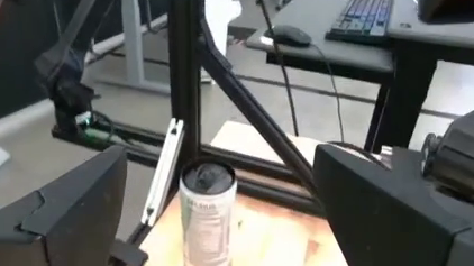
- In the camera on the hand, the can at (208, 227) is how much up or down from the gripper center line?
- Down: 189 millimetres.
- distance from camera to the can at (208, 227)?
- Approximately 354 millimetres.
